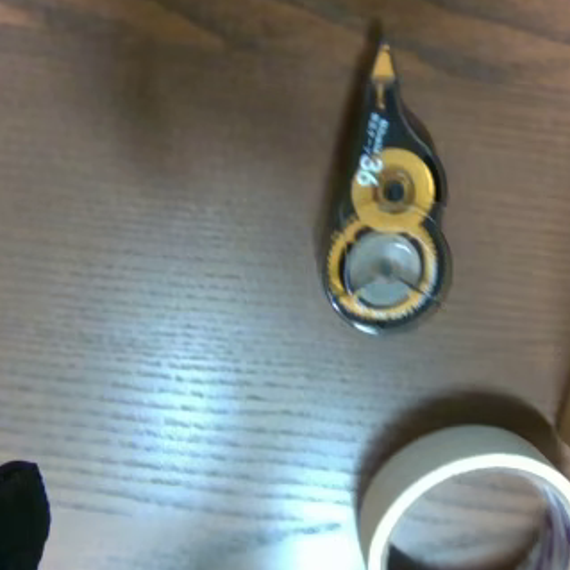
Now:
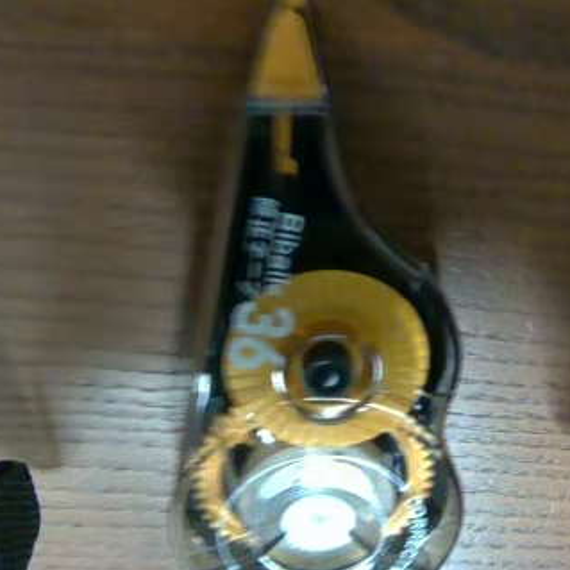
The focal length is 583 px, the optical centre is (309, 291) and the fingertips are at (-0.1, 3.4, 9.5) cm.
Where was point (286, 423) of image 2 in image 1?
[376, 216]
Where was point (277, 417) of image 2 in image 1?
[373, 213]
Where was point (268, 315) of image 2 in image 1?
[373, 162]
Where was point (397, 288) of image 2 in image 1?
[423, 159]
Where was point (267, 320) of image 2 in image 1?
[372, 164]
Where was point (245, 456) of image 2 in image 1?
[359, 235]
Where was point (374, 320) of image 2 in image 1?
[413, 172]
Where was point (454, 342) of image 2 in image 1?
[445, 184]
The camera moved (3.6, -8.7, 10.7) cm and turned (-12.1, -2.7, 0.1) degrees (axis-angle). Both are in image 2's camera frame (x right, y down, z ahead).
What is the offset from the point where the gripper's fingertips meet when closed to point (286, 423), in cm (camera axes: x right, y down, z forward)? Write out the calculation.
Same point in image 1: (376, 216)
Lens distortion: small
Without the rotation = (376, 216) rotated by (12.1, 2.7, -0.1) degrees = (408, 84)
Disparity in y = 84 - 423 = -339 px
Pixels from centre = 84 - 291 = -207 px
Depth = (focal length · move down - pixels from centre · move ahead) / disparity = (583 · (-8.7) - (-207) · 10.7) / (-339) = (-5072.1 - (-2214.9)) / (-339) = -2857.2 / (-339) = 8.4 cm
Right of the camera = (x - centre x) · depth / focal length = (286 - 309) · 8.4 / 583 = -0.3 cm
Down from the camera = (y - centre y) · depth / focal length = (423 - 291) · 8.4 / 583 = 1.9 cm
Offset = (right, down, depth) - fingertips = (-0.3, 1.9, 8.4) - (-0.1, 3.4, 9.5) = (-0.2, -1.5, -1.1) cm
Between the fingers? maybe
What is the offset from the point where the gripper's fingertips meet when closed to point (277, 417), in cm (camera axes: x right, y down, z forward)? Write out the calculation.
Same point in image 1: (373, 213)
Lens distortion: small
Without the rotation = (373, 213) rotated by (12.1, 2.7, -0.1) degrees = (405, 81)
Disparity in y = 81 - 417 = -336 px
Pixels from centre = 81 - 291 = -210 px
Depth = (focal length · move down - pixels from centre · move ahead) / disparity = (583 · (-8.7) - (-210) · 10.7) / (-336) = (-5072.1 - (-2247)) / (-336) = -2825.1 / (-336) = 8.4 cm
Right of the camera = (x - centre x) · depth / focal length = (277 - 309) · 8.4 / 583 = -0.5 cm
Down from the camera = (y - centre y) · depth / focal length = (417 - 291) · 8.4 / 583 = 1.8 cm
Offset = (right, down, depth) - fingertips = (-0.5, 1.8, 8.4) - (-0.1, 3.4, 9.5) = (-0.4, -1.6, -1.1) cm
Between the fingers? no
